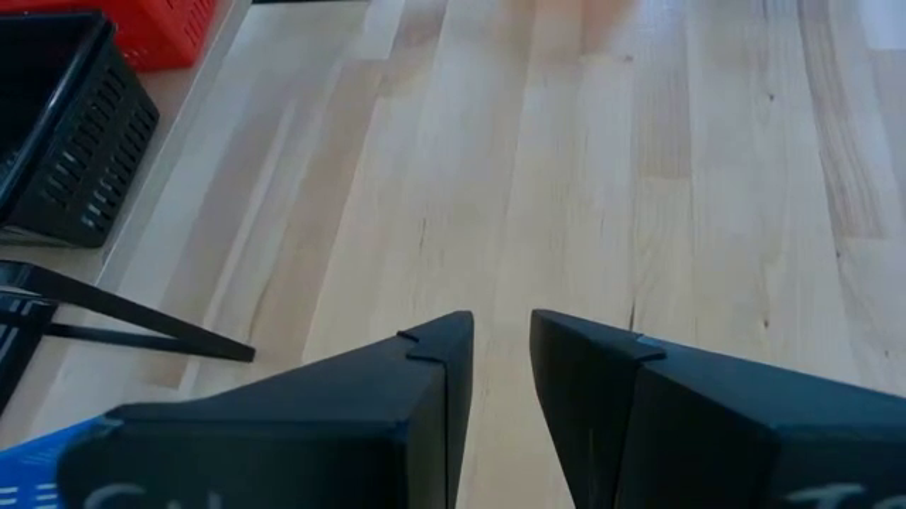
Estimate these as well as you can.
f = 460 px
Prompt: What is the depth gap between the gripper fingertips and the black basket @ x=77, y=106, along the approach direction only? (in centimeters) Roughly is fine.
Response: Looks like 12 centimeters.

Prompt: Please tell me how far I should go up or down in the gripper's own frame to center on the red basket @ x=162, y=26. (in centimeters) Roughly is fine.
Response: It's 9 centimeters up in the gripper's frame.

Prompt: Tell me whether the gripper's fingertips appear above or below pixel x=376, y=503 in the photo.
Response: The gripper's fingertips appear above pixel x=376, y=503 in the photo.

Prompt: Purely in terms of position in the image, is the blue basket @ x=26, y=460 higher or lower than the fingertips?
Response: The blue basket @ x=26, y=460 is lower in the image.

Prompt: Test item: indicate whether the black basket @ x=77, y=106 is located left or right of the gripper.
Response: Going by the photo, left.

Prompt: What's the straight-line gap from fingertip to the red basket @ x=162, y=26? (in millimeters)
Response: Estimated at 265 millimeters.

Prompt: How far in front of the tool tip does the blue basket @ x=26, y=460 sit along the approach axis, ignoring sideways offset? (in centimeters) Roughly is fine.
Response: 13 centimeters or so.

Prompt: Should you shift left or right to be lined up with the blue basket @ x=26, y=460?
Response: Easy: left.

